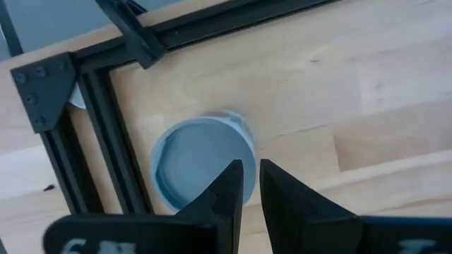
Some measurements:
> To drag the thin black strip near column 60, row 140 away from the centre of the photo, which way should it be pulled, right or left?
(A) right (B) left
B
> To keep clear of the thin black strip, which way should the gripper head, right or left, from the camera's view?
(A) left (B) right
B
